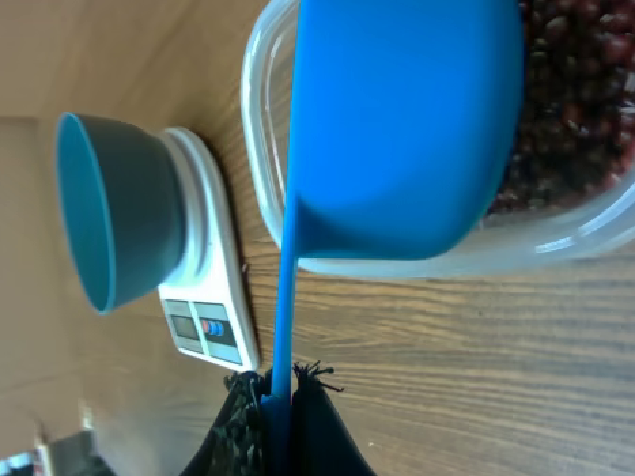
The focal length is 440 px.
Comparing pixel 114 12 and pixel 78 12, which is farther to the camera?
pixel 78 12

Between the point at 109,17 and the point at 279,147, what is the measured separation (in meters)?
0.48

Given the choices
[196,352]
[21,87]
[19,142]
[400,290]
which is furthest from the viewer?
[19,142]

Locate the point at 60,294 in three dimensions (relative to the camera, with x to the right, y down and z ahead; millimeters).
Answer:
(-646, 142, 1068)

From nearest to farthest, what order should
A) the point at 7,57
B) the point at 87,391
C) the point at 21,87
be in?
the point at 7,57
the point at 21,87
the point at 87,391

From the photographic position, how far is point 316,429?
2.64 inches

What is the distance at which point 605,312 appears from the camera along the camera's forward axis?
6.75 inches

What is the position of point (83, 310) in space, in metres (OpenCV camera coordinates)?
(-0.494, 0.154, 0.902)

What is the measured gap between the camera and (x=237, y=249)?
0.37 metres

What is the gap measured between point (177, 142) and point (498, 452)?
312mm

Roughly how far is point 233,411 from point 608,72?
126 mm

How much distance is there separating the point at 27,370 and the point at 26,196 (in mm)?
425

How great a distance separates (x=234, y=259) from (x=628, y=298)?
26.5 centimetres

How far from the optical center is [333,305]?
290 millimetres

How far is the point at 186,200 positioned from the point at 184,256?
0.156ft

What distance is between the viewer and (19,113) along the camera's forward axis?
1020 millimetres

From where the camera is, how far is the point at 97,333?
83.1cm

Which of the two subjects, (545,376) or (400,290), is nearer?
(545,376)

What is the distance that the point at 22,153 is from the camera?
3.478 ft

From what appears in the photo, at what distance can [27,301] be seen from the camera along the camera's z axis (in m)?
1.02

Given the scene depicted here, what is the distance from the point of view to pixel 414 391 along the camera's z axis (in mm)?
249

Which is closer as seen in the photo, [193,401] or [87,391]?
[193,401]

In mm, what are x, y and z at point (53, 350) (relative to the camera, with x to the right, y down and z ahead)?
(-648, 276, 1043)
